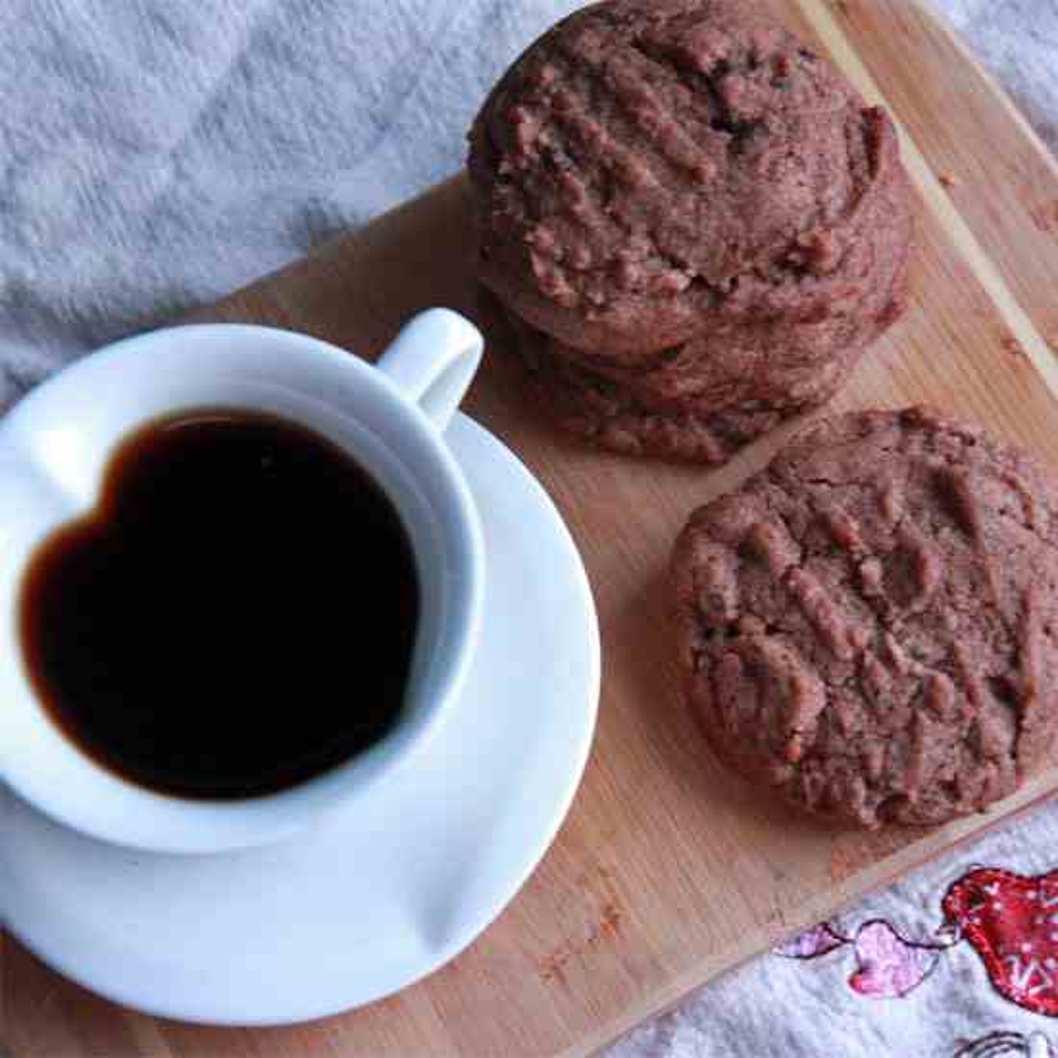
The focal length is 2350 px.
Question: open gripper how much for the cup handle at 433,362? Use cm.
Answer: Roughly 1.4 cm.

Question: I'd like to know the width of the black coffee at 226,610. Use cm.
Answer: 6.2 cm, roughly.

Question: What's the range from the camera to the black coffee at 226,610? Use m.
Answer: I'd estimate 0.369 m.

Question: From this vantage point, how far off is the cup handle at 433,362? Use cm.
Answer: That's 35.7 cm.

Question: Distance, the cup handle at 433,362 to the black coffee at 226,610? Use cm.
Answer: Close to 5.2 cm.

